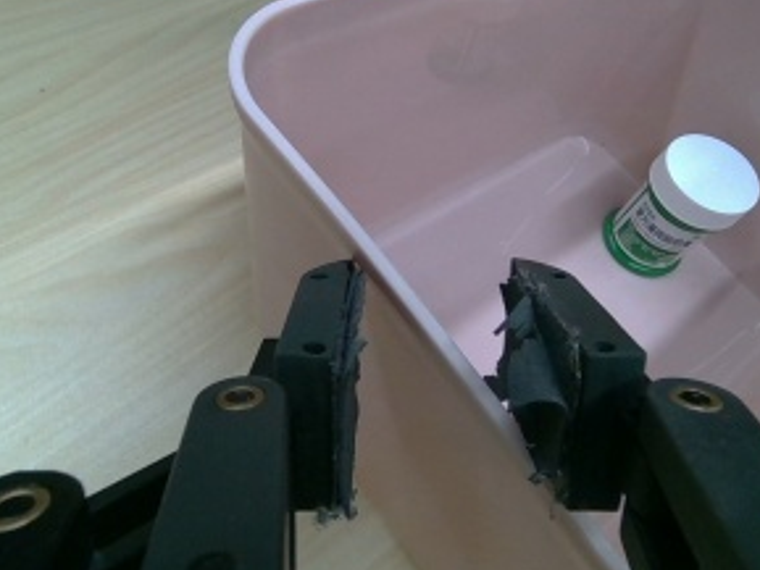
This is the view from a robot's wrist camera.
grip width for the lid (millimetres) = 38
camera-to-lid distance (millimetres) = 224
